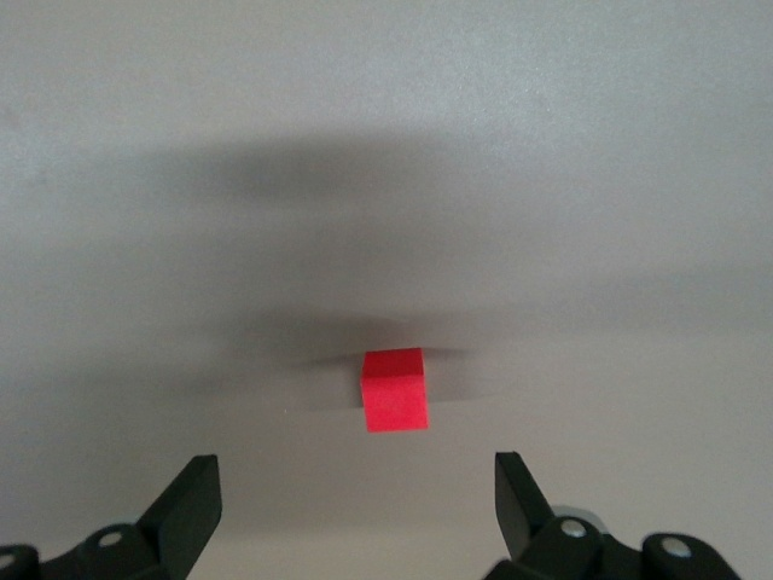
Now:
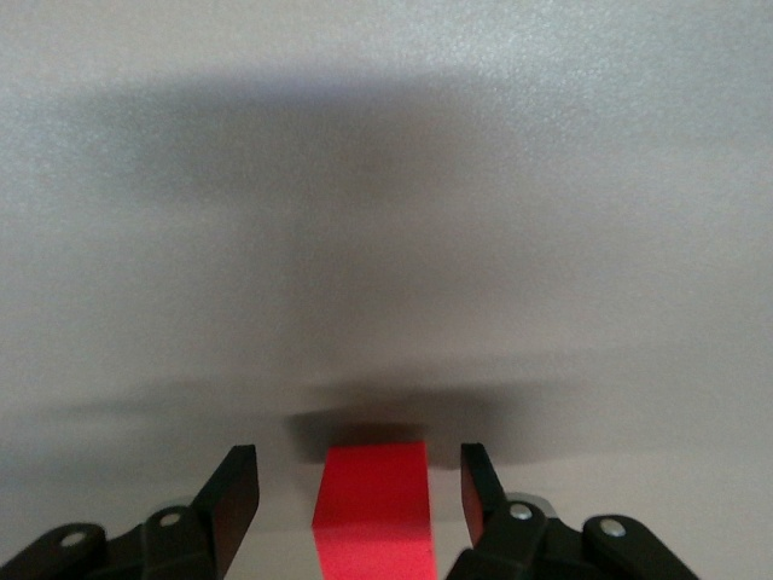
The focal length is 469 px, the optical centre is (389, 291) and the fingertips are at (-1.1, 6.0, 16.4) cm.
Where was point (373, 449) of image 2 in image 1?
[391, 351]
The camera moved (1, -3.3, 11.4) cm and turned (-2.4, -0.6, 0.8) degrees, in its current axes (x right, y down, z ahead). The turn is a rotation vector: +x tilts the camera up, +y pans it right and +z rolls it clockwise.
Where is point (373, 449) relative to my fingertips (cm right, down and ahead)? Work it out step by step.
Same point in image 1: (391, 351)
Lens distortion: small
Corrected for the turn = (391, 351) rotated by (2.4, 0.6, -0.8) degrees = (397, 331)
Disparity in y = 331 - 449 = -118 px
Pixels from centre = 331 - 291 = 40 px
Depth = (focal length × move down - pixels from centre × move ahead) / disparity = (469 × (-3.3) - 40 × 11.4) / (-118) = (-1547.7 - 456) / (-118) = -2003.7 / (-118) = 17.0 cm
Right of the camera = (x - centre x) × depth / focal length = (373 - 389) × 17.0 / 469 = -0.6 cm
Down from the camera = (y - centre y) × depth / focal length = (449 - 291) × 17.0 / 469 = 5.7 cm
From the fingertips = (right, down, depth) - fingertips = (-0.6, 5.7, 17.0) - (-1.1, 6.0, 16.4) = (0.5, -0.3, 0.6) cm
Would closing now pinch that exact spot? maybe
